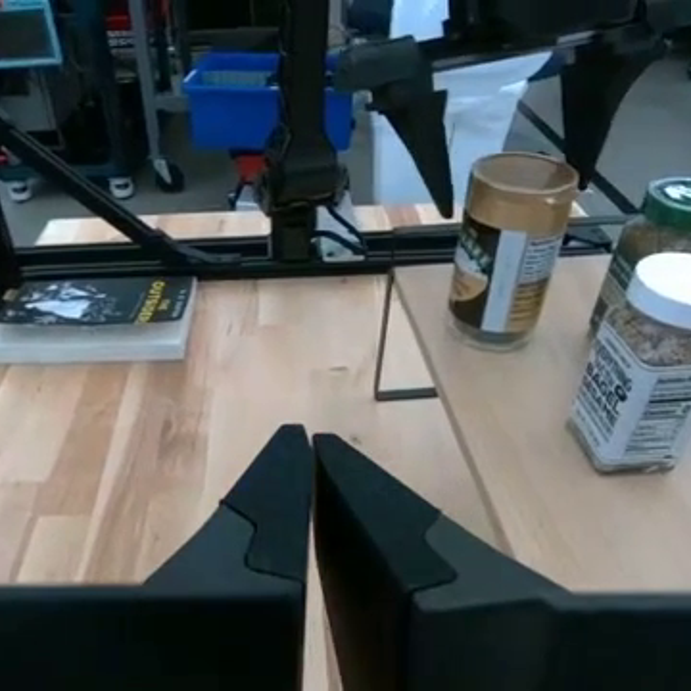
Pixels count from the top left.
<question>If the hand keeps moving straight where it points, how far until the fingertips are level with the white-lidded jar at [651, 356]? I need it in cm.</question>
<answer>~16.0 cm</answer>
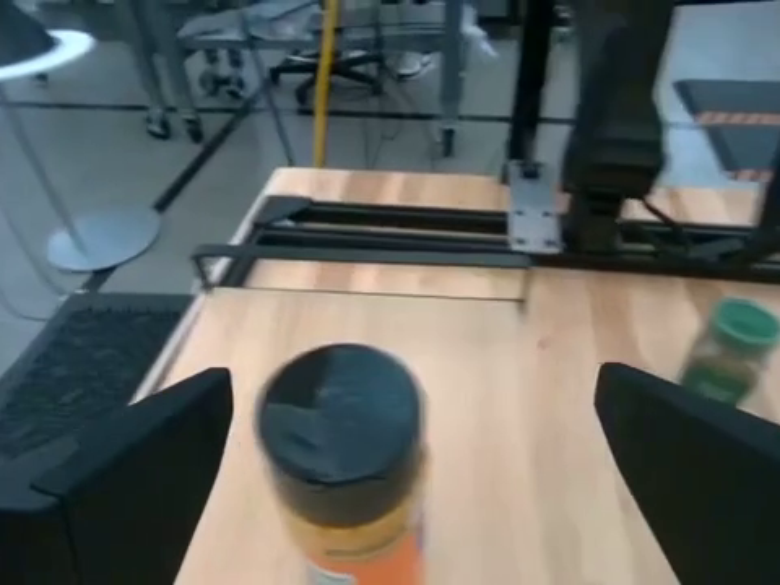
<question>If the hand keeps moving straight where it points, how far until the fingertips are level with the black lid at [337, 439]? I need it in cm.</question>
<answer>~1.4 cm</answer>
